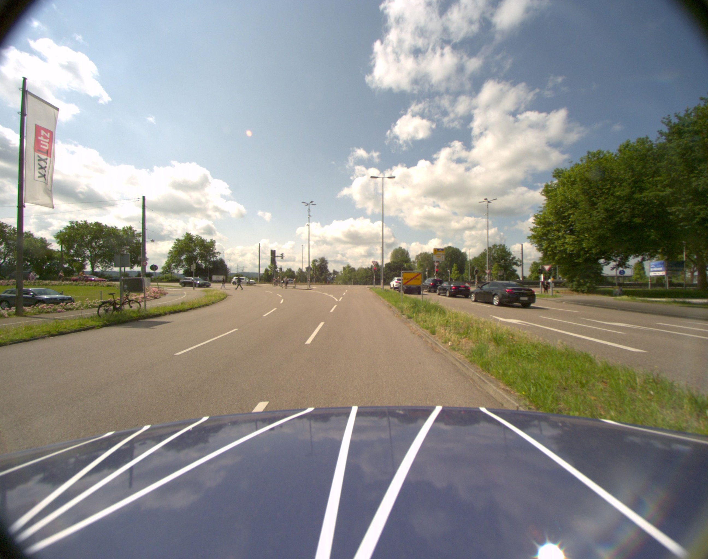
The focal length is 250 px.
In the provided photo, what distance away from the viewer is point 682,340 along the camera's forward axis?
668 centimetres

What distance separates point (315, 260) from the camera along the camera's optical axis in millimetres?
79654

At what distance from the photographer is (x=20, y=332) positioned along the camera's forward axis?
26.7 ft

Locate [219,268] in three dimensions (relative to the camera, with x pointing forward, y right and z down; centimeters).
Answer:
(7385, -4029, -409)

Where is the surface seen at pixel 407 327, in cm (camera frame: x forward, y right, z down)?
(826, 171, 149)

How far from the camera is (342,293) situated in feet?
87.3

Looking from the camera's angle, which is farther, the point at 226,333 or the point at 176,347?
the point at 226,333

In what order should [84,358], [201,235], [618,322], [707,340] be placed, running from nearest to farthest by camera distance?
[84,358] < [707,340] < [618,322] < [201,235]

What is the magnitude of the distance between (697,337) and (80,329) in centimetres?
1978

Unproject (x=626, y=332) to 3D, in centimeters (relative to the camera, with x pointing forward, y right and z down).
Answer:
(760, 829, 153)

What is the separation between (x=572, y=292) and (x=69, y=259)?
126 m

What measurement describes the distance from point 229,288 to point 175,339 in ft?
96.7

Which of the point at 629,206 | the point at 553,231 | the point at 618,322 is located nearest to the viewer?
the point at 618,322

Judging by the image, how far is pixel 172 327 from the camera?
963 centimetres

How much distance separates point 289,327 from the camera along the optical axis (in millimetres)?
8983

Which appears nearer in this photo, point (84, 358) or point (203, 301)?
point (84, 358)

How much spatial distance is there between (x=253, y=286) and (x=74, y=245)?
64279 millimetres

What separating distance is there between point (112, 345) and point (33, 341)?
9.00ft

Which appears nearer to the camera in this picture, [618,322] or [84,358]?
[84,358]

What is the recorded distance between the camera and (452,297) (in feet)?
69.7

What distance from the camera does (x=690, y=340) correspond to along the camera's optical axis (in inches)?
267

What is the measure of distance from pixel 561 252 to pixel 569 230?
4.60 meters

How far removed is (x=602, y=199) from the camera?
16394 mm
